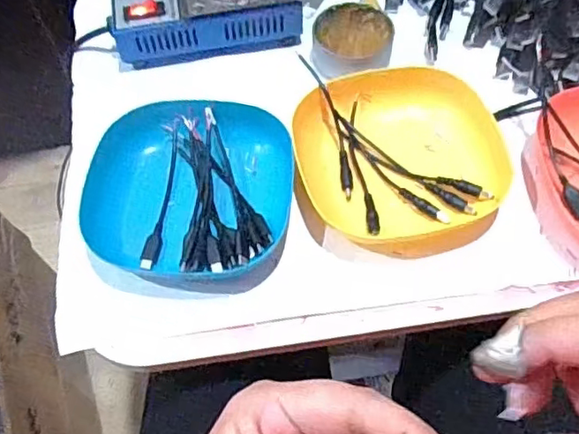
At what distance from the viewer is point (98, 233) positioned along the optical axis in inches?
15.48

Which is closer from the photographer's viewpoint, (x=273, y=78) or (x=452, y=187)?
(x=452, y=187)

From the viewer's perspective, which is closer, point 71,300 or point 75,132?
point 71,300

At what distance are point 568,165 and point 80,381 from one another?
2.488 feet

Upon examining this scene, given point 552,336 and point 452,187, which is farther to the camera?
point 452,187

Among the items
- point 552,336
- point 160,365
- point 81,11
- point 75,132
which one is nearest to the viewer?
point 552,336

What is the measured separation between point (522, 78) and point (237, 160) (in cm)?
23.1

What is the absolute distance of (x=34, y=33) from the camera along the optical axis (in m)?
1.100

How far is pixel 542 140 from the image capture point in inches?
16.38

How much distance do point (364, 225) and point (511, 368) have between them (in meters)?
0.225

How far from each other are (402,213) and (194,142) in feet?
0.524

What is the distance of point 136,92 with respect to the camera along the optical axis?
1.699 ft

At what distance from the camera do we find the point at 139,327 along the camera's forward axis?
37.9 cm

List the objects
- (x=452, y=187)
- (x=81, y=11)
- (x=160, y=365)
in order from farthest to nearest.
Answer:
(x=81, y=11) > (x=452, y=187) > (x=160, y=365)

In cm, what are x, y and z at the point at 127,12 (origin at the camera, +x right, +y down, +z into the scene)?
(-12.8, -16.0, 47.5)

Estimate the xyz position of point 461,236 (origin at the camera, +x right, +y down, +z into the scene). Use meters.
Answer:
(0.115, 0.014, 0.398)

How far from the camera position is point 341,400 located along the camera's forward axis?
7.92 inches

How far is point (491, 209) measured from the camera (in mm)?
400

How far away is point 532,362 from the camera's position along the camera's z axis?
182mm

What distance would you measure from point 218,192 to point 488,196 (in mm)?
186

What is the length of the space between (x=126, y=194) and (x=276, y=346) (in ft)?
0.494

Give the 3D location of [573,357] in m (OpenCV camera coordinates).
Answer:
(0.085, 0.042, 0.176)

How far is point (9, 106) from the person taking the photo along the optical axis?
113.1 centimetres
